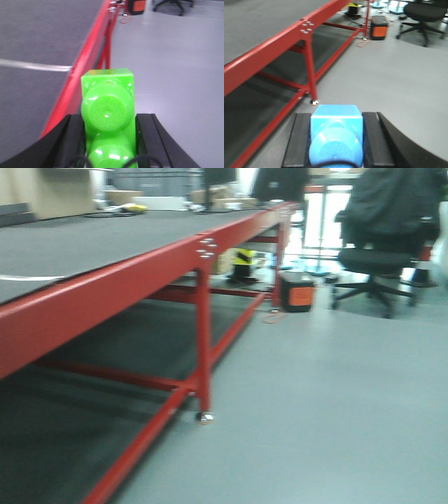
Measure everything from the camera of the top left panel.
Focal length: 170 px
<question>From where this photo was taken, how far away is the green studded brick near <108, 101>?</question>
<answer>I'd estimate 96 mm.</answer>
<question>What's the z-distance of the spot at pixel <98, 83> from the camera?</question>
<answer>Around 109 mm.</answer>
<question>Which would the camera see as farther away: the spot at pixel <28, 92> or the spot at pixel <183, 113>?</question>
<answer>The spot at pixel <183, 113>.</answer>
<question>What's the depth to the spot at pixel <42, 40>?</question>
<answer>Depth: 715 mm.</answer>
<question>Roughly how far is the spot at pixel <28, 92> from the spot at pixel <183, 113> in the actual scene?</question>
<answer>I get 1224 mm.</answer>
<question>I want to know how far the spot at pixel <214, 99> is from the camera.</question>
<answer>1462 mm, roughly.</answer>
